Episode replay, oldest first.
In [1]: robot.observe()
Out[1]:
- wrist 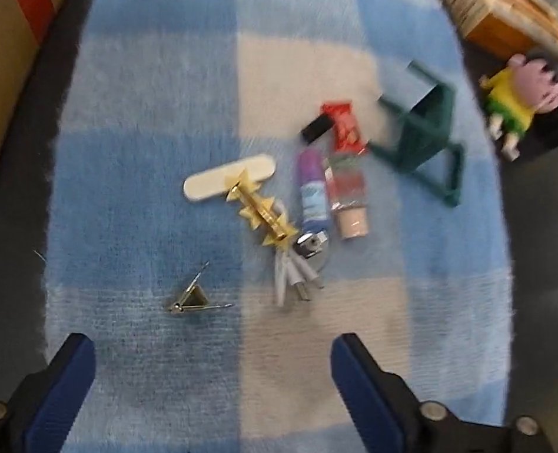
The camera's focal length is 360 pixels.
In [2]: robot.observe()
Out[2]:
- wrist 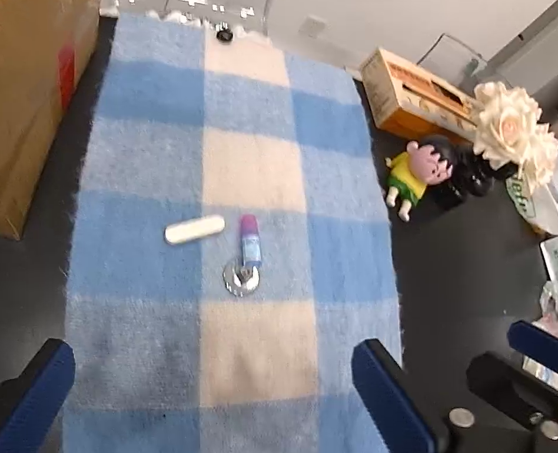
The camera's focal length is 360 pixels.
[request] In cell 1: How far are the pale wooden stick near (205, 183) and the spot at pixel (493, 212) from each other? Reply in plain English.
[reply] Straight-line distance, the pale wooden stick near (205, 183) to the spot at pixel (493, 212): 26.8 centimetres.
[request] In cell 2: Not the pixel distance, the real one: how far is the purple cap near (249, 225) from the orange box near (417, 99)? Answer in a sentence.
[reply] As the crow flies, the purple cap near (249, 225) to the orange box near (417, 99) is 37.5 centimetres.
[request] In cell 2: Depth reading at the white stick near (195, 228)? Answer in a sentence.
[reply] Judging by eye, the white stick near (195, 228) is 34.7 centimetres from the camera.
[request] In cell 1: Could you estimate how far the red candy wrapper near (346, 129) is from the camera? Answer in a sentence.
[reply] Relative to the camera, the red candy wrapper near (346, 129) sits at a depth of 25.8 centimetres.
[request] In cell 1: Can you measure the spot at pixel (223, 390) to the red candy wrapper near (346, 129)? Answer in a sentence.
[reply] In the real scene, the spot at pixel (223, 390) and the red candy wrapper near (346, 129) are separated by 19.9 centimetres, point to point.
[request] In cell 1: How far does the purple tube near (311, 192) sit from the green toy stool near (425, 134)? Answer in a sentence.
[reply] The green toy stool near (425, 134) and the purple tube near (311, 192) are 9.0 centimetres apart.
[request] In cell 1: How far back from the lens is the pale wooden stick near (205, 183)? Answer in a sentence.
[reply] The depth of the pale wooden stick near (205, 183) is 22.4 centimetres.
